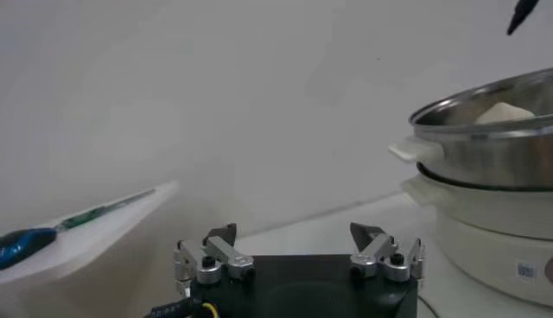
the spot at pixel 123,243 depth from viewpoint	759 mm
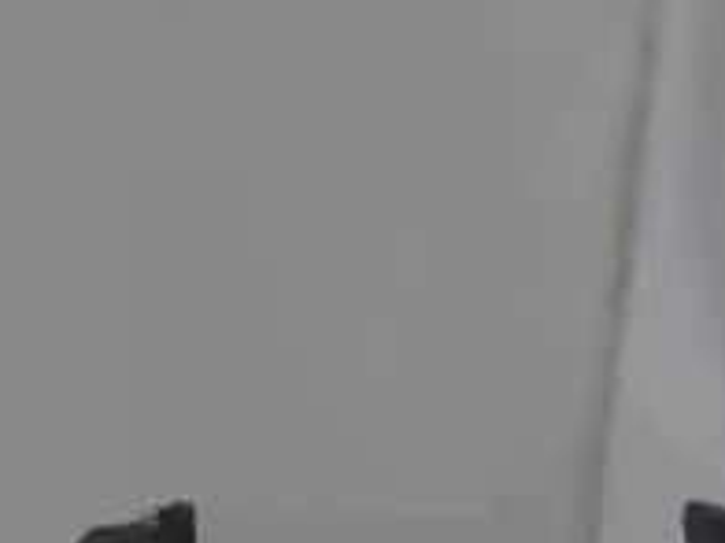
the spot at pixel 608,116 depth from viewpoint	697 mm
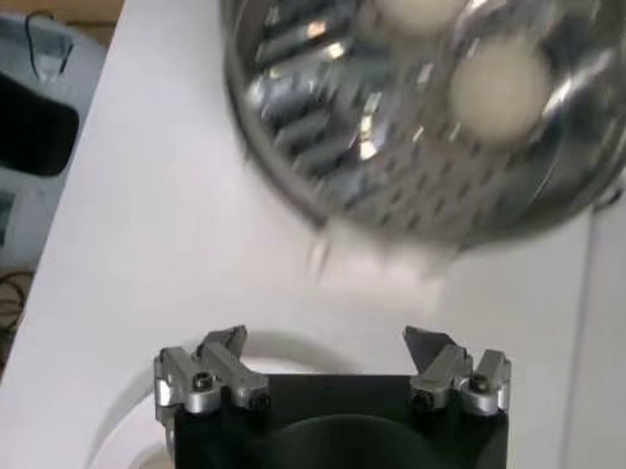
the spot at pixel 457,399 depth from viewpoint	159 mm
